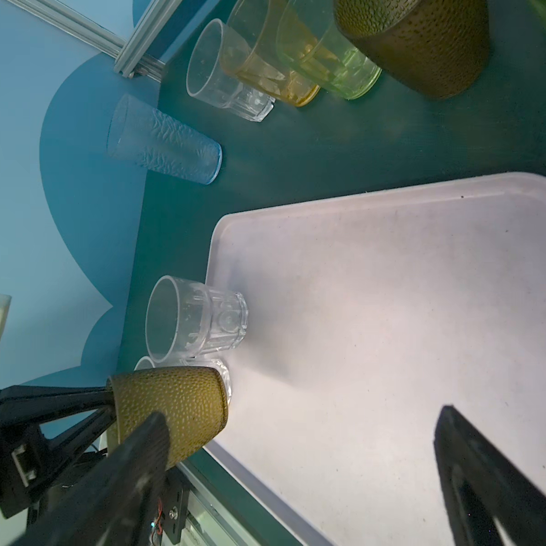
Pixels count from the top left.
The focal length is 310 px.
If you faced the camera, which of your ears, left or right, would be nearer to the pale blue tumbler?
=> right
Suppose a sheet of paper hides the photo's right half. Would most of the pale blue tumbler be hidden?
=> no
